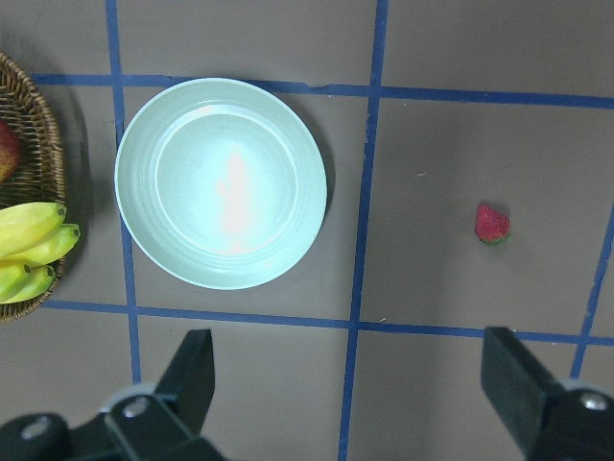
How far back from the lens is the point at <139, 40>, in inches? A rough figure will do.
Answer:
Roughly 16 inches.
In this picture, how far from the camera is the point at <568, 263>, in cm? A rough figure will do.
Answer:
The depth is 44 centimetres.
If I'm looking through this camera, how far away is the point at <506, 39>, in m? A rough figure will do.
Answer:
The camera is 0.39 metres from the point at <506, 39>.
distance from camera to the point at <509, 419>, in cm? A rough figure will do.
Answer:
Somewhere near 12 centimetres.
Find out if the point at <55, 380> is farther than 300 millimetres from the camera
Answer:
Yes
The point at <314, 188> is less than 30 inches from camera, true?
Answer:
Yes
